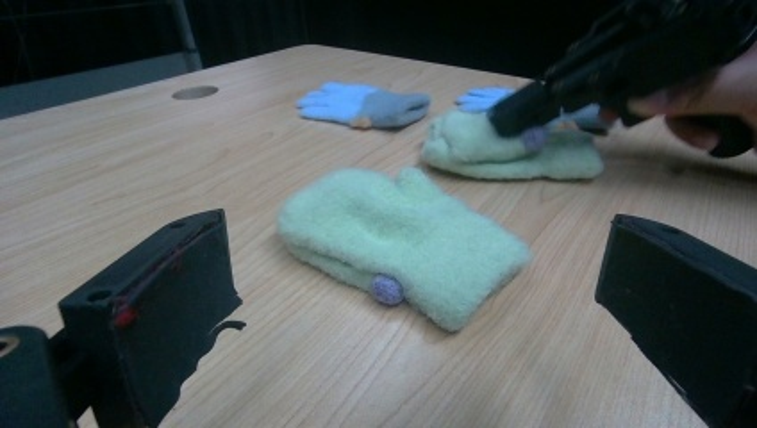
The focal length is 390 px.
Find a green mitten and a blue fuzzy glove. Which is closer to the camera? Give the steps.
Green mitten: pixel (379, 229), depth ≈ 19.0 cm
Blue fuzzy glove: pixel (357, 106), depth ≈ 35.2 cm
Comparison: 19.0 < 35.2
Closer to the camera: green mitten
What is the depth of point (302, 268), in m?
0.19
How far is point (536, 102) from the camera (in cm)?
23.2
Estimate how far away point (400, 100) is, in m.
0.34
